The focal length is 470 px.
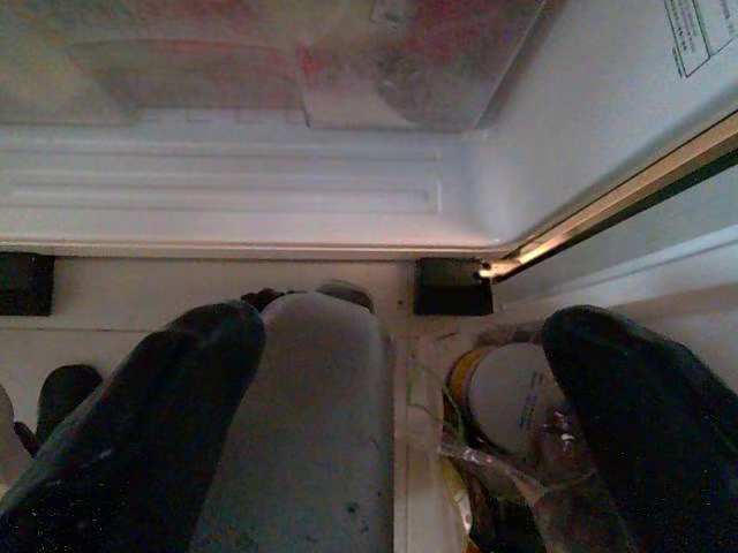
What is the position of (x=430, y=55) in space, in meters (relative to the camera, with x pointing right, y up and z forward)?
(0.047, 0.169, 0.360)

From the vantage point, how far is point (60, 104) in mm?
410

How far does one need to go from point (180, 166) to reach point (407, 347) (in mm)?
300

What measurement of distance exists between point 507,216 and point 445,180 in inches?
2.56

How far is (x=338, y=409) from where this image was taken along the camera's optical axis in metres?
0.125

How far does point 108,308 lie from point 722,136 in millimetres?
560

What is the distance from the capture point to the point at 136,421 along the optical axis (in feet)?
0.201

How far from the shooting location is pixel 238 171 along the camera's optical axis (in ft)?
1.369

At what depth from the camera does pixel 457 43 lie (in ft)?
1.124

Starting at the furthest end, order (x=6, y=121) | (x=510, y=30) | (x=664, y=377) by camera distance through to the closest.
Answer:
(x=6, y=121), (x=510, y=30), (x=664, y=377)

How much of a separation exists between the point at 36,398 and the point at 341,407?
1.861ft

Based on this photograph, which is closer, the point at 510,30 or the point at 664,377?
the point at 664,377

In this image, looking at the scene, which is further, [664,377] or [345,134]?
[345,134]

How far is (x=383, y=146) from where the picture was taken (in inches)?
16.61

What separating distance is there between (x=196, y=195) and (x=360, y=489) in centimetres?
36.5

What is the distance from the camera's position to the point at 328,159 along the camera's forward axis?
418 millimetres

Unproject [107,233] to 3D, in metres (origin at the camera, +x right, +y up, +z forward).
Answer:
(-0.253, 0.039, 0.447)

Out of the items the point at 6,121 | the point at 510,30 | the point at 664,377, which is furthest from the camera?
the point at 6,121

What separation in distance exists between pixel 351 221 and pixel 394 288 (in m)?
0.120

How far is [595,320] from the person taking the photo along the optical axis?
0.292 ft

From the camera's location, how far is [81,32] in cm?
34.4

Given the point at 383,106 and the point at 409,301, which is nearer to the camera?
the point at 383,106

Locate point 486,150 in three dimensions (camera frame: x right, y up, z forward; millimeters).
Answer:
(107, 113, 427)
